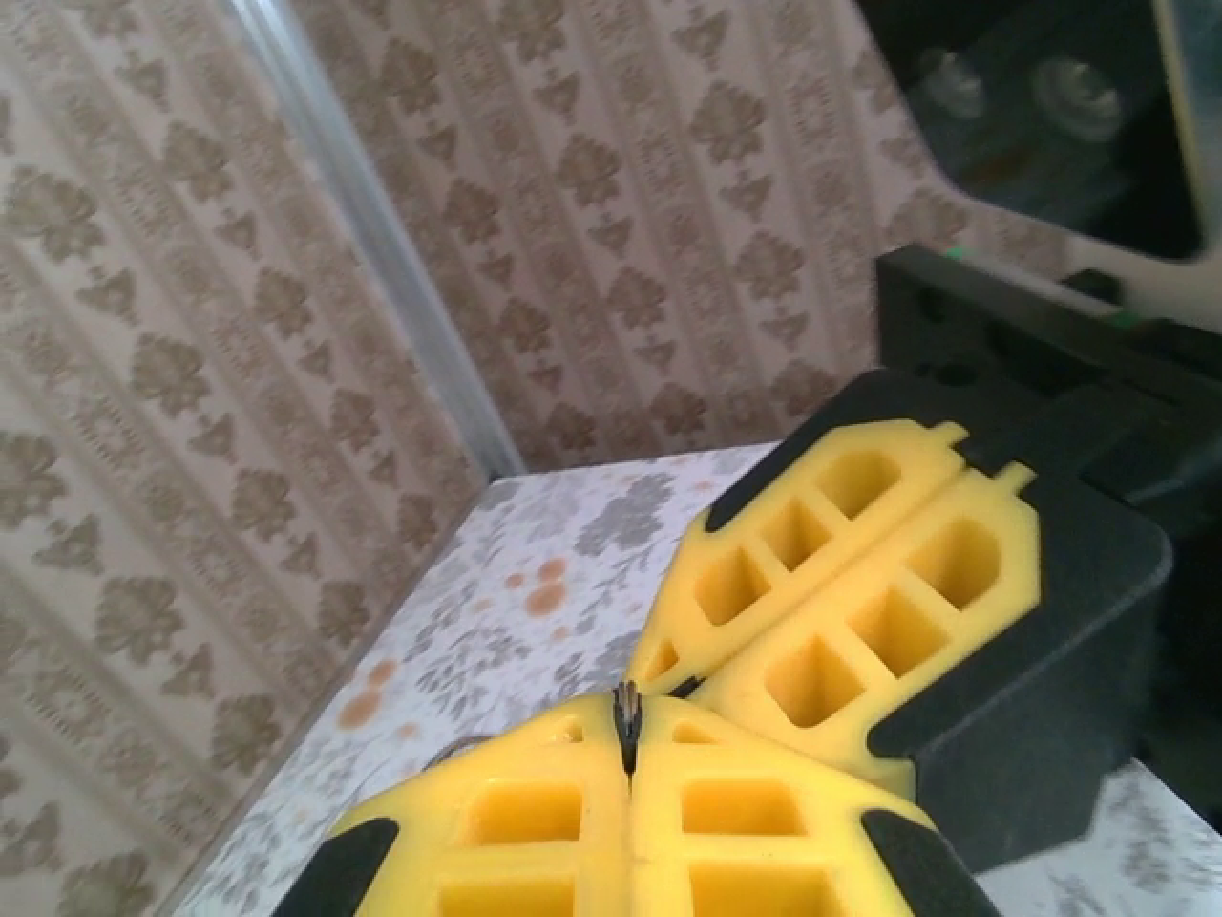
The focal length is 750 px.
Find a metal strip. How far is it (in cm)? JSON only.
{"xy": [316, 115], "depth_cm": 74.8}
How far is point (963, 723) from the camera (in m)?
0.08
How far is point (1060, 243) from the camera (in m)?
0.61
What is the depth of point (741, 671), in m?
0.10
